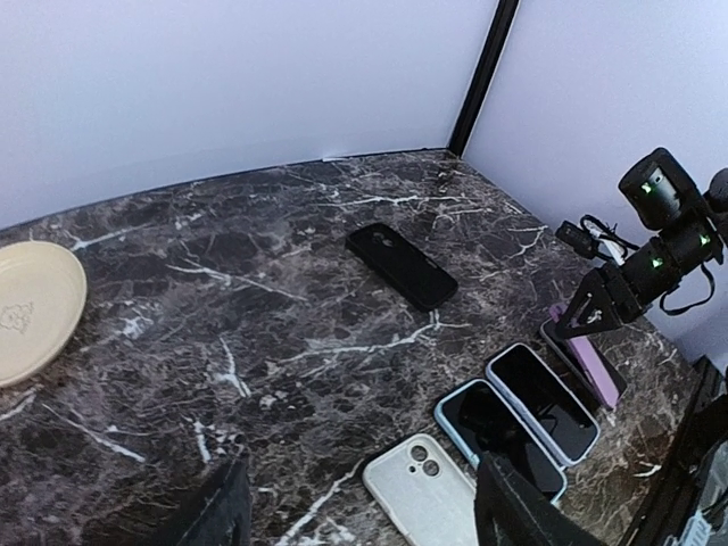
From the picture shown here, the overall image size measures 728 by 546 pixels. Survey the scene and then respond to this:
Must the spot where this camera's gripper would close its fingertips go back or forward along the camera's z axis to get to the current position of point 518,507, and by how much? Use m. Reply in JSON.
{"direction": "back", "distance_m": 0.027}

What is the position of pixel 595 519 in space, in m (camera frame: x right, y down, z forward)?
(0.243, 0.246, 0.288)

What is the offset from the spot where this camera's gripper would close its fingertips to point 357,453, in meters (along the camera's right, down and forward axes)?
(0.000, 0.100, 0.221)

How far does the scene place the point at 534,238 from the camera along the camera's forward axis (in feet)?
2.110

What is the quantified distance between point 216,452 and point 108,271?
251 mm

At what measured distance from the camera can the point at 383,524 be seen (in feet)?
0.886

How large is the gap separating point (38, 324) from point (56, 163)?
0.813 feet

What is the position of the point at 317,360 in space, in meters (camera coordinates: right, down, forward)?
(-0.036, 0.084, 0.376)

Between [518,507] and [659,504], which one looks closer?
[518,507]

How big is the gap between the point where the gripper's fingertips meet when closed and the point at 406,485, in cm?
24.5

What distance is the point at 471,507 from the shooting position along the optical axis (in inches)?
11.36

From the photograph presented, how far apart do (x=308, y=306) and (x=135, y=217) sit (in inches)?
10.68

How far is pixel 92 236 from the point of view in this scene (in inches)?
16.71

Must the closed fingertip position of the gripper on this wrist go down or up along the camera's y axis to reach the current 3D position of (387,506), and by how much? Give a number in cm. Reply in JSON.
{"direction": "down", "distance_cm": 13.3}

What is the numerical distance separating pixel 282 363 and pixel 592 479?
0.350 meters

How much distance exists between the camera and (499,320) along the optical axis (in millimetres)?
473

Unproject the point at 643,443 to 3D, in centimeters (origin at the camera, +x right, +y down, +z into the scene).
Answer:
(36.0, 21.0, 36.3)

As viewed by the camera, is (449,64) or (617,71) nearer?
(617,71)

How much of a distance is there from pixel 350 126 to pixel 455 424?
0.557 meters

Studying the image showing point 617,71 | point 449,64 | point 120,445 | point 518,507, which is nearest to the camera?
point 518,507

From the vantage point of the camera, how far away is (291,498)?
10.76 inches

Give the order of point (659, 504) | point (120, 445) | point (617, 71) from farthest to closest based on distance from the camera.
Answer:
point (617, 71) > point (659, 504) > point (120, 445)

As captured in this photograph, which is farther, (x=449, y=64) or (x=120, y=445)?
(x=449, y=64)

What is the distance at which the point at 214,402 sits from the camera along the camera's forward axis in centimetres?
31.8

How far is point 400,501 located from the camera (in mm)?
287

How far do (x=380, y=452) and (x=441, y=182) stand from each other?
0.533 meters

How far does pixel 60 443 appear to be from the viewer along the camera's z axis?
0.246 m
